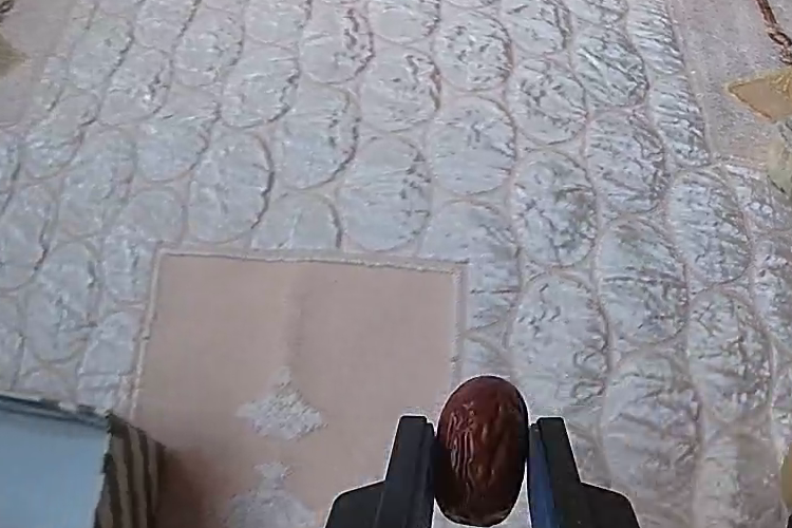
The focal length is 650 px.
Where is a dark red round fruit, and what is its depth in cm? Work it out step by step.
Location: (482, 427)
Endpoints: (477, 526), (485, 376)
Apparent span = √((485 − 477)² + (526 − 376)²) = 150 px
Real span ≈ 2.9 cm
Distance = focal length × real span / apparent span = 650 × 2.9 / 150 = 12.6 cm
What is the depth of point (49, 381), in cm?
17.8
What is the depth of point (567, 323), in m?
0.197
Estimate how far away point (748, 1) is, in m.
0.274
